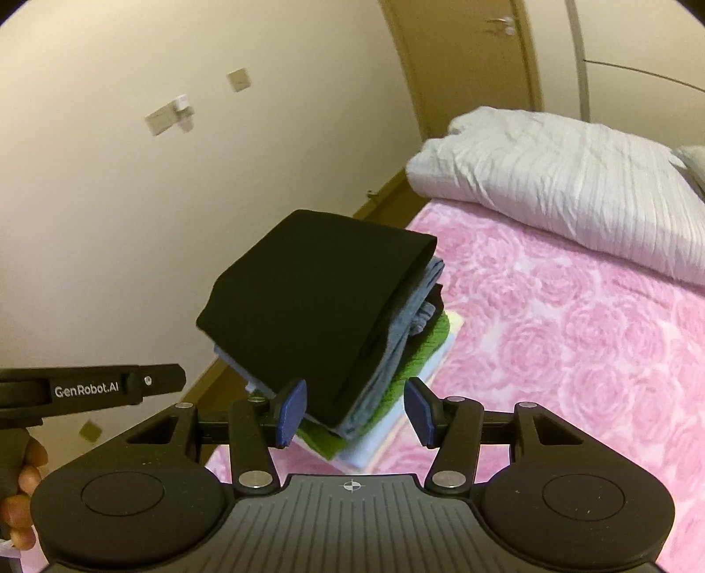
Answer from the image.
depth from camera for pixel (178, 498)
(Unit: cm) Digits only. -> 4.5
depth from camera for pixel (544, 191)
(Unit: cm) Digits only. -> 54.7
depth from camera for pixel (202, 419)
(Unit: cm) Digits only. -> 8.1
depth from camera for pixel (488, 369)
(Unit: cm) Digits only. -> 46.4
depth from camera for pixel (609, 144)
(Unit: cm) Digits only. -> 56.8
